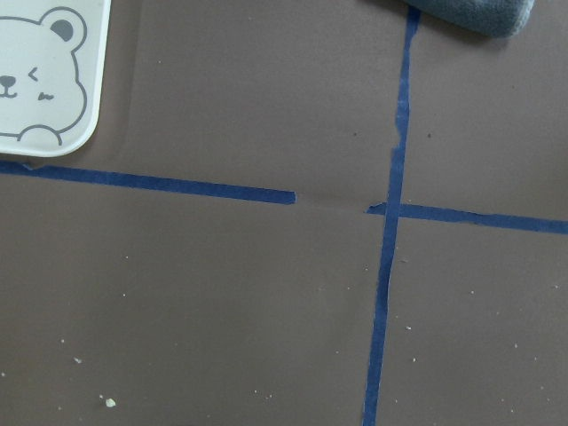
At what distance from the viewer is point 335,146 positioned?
0.303 meters

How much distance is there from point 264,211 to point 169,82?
11.7 cm

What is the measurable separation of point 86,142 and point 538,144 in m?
0.333

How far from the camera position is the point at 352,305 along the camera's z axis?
0.301 metres

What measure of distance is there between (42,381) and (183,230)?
0.487ft

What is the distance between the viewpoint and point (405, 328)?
0.301 m

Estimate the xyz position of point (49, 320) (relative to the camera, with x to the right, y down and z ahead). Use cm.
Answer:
(-17.0, 7.9, 29.6)

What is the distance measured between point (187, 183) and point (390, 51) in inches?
7.07

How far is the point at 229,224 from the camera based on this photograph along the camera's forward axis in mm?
300

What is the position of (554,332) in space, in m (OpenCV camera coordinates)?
(0.200, 0.090, 0.303)

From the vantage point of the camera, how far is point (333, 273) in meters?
0.301

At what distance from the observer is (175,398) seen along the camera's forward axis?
0.974 ft

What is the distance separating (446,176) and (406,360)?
0.456 feet

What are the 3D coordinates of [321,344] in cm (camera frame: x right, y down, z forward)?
(2.7, 9.7, 30.0)

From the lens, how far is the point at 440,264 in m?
0.303

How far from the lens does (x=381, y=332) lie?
0.987 feet

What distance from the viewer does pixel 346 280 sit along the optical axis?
0.301 metres

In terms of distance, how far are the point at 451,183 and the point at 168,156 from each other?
0.687 feet
